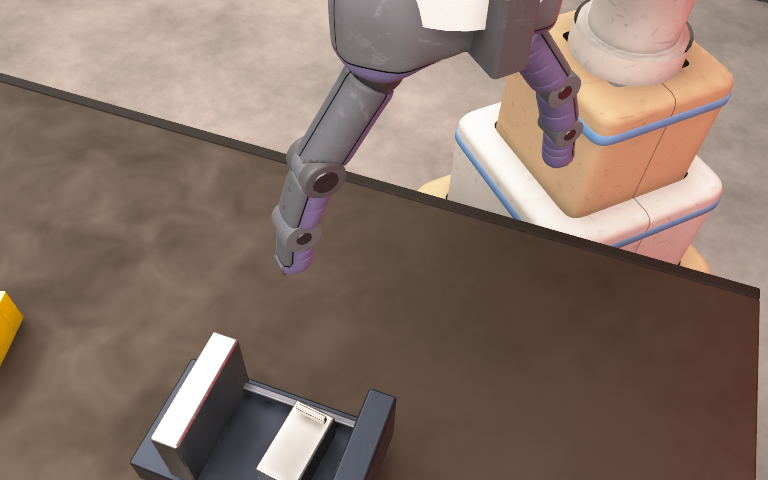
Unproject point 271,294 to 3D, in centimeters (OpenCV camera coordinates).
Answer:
(-9.0, 4.3, 55.0)

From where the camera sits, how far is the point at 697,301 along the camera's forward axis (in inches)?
21.93

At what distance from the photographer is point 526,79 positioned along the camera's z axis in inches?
11.82

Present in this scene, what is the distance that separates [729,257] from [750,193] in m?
0.23

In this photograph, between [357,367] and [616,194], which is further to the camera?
[616,194]

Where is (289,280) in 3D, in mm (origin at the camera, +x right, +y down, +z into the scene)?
(-76, 33, 558)

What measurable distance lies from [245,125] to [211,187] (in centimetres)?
125.8

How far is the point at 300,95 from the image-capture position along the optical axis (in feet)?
6.27

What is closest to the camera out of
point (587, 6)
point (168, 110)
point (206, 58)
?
point (587, 6)

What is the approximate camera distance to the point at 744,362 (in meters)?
0.52

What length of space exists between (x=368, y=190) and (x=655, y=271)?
0.26 metres

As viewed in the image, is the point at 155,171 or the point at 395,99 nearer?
the point at 155,171

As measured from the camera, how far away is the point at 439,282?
1.842 ft

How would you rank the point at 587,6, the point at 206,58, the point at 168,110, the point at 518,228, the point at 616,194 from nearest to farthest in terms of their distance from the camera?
1. the point at 518,228
2. the point at 587,6
3. the point at 616,194
4. the point at 168,110
5. the point at 206,58

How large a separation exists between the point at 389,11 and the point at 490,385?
0.35 meters

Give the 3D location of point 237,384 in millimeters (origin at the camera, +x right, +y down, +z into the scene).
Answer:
(-95, 94, 448)

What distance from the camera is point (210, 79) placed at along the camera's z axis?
6.375 feet

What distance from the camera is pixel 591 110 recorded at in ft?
2.33

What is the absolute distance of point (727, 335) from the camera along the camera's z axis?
0.54 m

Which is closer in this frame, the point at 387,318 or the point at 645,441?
the point at 645,441

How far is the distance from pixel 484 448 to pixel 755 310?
0.841ft

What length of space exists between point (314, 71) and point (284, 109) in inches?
7.08

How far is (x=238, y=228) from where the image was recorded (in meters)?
0.59
